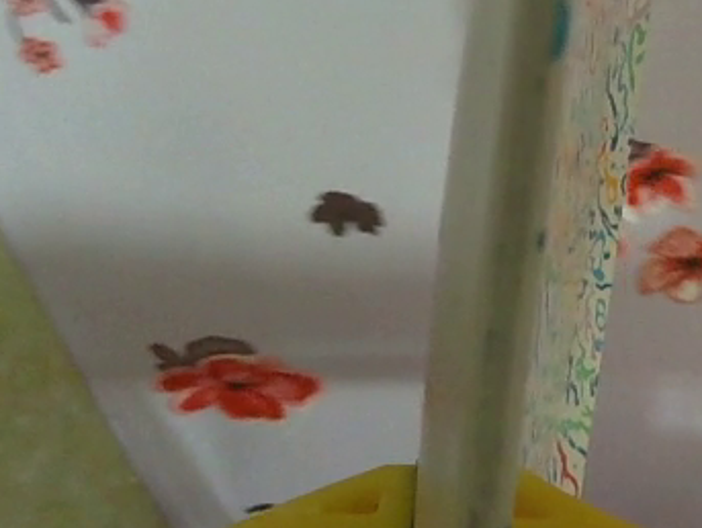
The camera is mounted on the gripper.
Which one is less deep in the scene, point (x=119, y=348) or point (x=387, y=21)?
Point (x=387, y=21).
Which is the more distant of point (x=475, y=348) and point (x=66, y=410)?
I'd go with point (x=66, y=410).
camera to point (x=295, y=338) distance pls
Point (x=295, y=338) sits about 537 mm away.
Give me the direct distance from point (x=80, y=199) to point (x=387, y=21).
It's about 219 mm.
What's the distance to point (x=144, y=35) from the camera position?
About 410 mm.
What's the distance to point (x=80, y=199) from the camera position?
487 mm from the camera.
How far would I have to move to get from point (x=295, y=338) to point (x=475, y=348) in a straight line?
About 477 mm.
